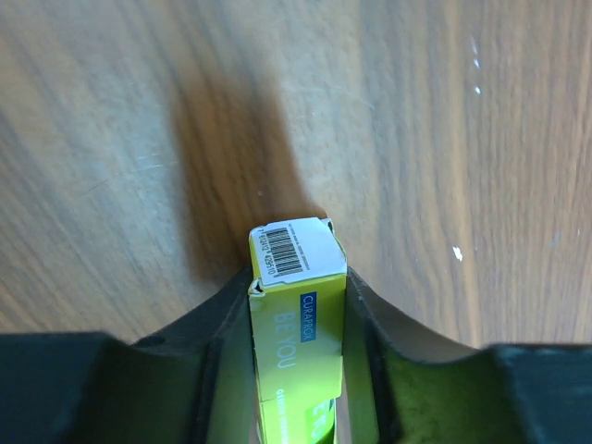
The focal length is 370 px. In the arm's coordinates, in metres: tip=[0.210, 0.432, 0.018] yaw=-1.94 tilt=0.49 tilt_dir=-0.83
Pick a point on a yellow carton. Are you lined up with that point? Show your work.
Yellow carton: pixel (297, 291)
Where the gripper would land: (299, 271)
Error right in the picture ≈ -0.009 m
Error up in the picture ≈ 0.014 m (measured parallel to the ground, though from here the point appears below the landing spot)
Picture right, in the arm's axes = (cos(yaw), sin(yaw)) = (cos(-1.94), sin(-1.94)) = (-0.361, -0.933)
Picture up, in the arm's axes = (-sin(yaw), cos(yaw)) = (0.933, -0.361)
Move = error right * picture right + error up * picture up = -0.009 * (-0.361, -0.933) + 0.014 * (0.933, -0.361) = (0.016, 0.003) m
New position = tip + move = (0.210, 0.432) + (0.016, 0.003) = (0.226, 0.435) m
Length of the move = sqrt(0.016^2 + 0.003^2) = 0.016 m
Lined up (within 0.02 m)? 0.016 < 0.02, so yes
